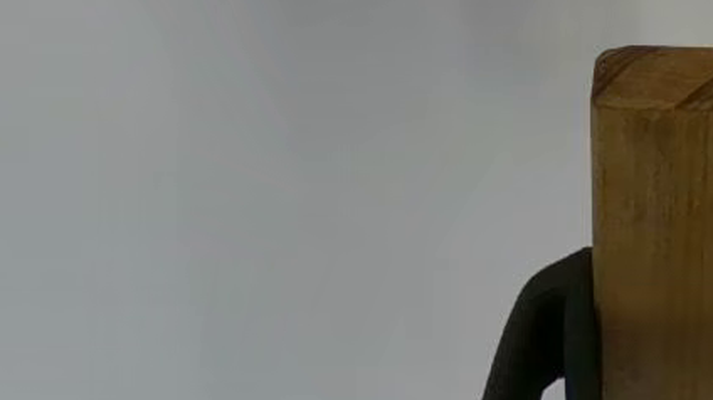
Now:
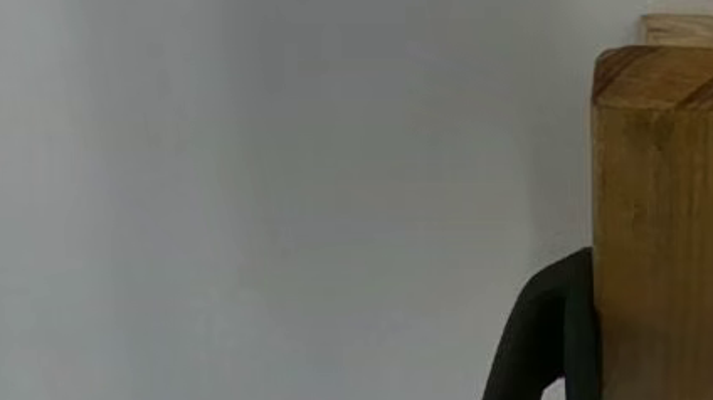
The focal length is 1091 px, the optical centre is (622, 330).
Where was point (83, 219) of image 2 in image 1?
out of view
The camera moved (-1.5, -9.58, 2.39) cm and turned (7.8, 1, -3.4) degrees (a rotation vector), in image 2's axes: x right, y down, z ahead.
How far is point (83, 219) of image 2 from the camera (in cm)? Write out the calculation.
Match in image 1: out of view, so can't triangulate
Depth ≈ 22.1 cm
